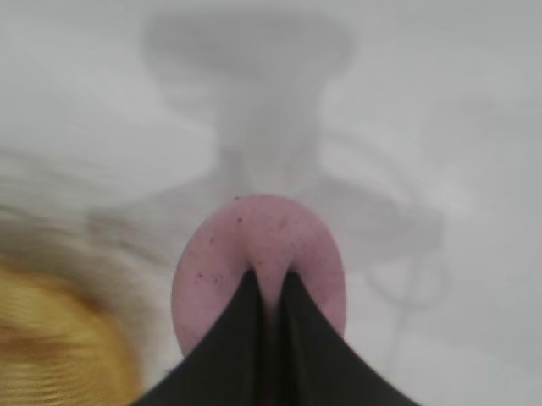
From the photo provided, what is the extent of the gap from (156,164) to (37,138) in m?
0.059

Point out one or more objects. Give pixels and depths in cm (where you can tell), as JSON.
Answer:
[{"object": "peach", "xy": [258, 255]}, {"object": "basket", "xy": [59, 339], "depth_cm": 20.8}]

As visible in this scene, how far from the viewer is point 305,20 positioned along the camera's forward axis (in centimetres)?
17.5

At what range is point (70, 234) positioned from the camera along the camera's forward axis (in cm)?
22.0

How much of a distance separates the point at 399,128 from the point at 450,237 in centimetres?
5.3

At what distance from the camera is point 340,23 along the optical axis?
174 mm

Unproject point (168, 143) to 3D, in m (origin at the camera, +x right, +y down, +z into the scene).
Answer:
(-0.048, -0.023, 0.198)

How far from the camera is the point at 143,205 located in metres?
0.210

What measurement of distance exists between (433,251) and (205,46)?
132 millimetres

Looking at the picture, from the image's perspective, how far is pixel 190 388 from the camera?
2.74 inches

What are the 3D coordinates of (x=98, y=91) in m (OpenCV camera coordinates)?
(-0.079, -0.046, 0.197)

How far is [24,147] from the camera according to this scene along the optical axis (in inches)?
8.25

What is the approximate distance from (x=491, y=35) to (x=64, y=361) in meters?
0.235

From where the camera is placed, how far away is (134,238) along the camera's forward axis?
0.215 meters

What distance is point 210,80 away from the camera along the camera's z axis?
186 mm
